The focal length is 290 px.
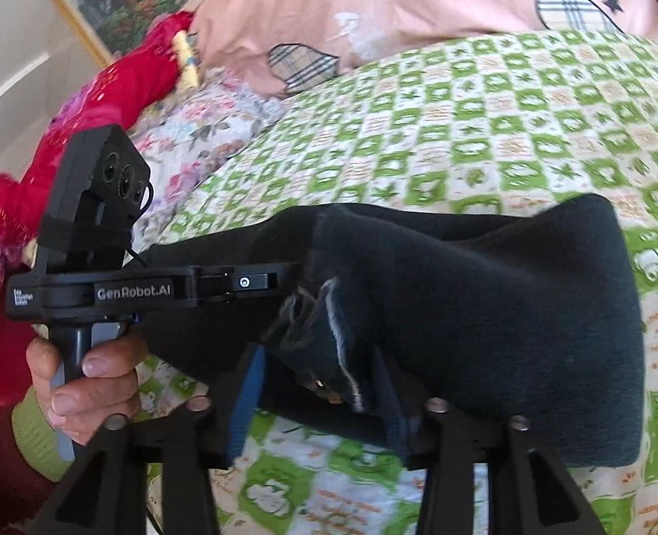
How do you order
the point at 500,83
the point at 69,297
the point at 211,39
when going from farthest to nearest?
the point at 211,39
the point at 500,83
the point at 69,297

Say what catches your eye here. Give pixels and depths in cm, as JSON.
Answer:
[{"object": "green checked bedspread", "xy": [508, 120], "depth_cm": 23.6}, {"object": "dark pants", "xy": [484, 304], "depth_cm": 9.6}]

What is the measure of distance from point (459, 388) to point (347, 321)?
0.171 feet

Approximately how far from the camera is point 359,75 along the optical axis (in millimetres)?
425

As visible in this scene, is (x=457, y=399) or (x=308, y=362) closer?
(x=457, y=399)

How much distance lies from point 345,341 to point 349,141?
0.977ft

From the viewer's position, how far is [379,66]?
0.405 m

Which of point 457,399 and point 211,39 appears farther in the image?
point 211,39

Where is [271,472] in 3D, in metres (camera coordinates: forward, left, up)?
(0.127, 0.030, -0.112)

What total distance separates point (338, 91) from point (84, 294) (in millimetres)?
492

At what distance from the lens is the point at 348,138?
0.345m

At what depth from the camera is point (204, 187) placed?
1.582 feet

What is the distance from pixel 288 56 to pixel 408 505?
0.687m

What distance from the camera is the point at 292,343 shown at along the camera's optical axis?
121mm

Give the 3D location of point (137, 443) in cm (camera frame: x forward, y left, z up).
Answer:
(5.8, 5.4, -5.1)

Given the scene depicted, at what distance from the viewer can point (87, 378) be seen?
11.2 centimetres

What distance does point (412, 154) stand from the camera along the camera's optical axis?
265 millimetres

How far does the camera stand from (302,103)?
0.506 m
